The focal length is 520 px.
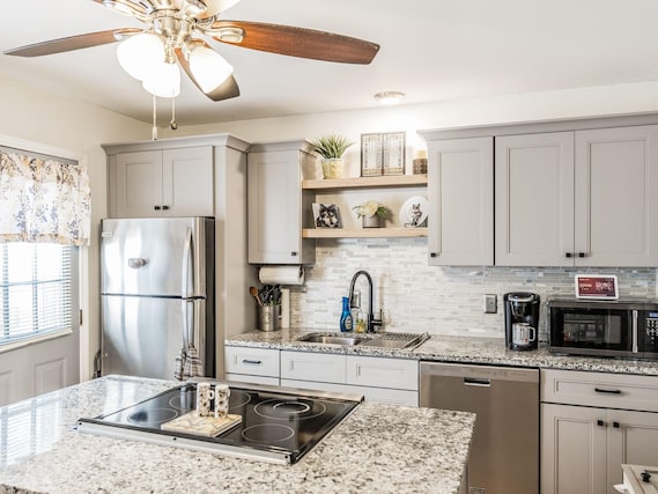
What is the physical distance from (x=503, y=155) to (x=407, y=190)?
28.0 inches

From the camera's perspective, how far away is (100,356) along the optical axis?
3.49 meters

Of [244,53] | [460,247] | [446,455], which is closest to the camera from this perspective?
[446,455]

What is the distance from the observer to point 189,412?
5.58ft

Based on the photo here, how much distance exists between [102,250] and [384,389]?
2.06 m

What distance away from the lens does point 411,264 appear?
11.6 feet

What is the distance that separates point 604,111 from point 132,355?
3324 millimetres

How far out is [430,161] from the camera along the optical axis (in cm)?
318

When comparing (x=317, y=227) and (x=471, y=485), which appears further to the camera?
(x=317, y=227)

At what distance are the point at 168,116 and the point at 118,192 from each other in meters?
0.69

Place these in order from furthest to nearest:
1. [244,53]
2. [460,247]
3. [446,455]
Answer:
[460,247]
[244,53]
[446,455]

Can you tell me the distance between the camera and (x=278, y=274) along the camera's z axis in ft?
11.9

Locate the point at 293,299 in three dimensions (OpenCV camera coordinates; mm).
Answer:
(-265, 384, 3816)

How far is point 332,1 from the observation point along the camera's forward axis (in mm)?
2041

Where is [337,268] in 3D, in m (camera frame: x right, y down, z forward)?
(0.06, 0.16, 3.71)

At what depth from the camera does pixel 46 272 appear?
3.17m

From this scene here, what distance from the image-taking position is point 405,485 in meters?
1.23

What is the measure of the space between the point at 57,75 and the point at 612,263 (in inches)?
129

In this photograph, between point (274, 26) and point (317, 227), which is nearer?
point (274, 26)

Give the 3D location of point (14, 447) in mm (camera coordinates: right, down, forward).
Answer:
(-894, 569, 1462)

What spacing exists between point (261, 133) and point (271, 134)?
0.08m

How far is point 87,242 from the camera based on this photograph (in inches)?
133

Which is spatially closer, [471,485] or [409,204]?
[471,485]
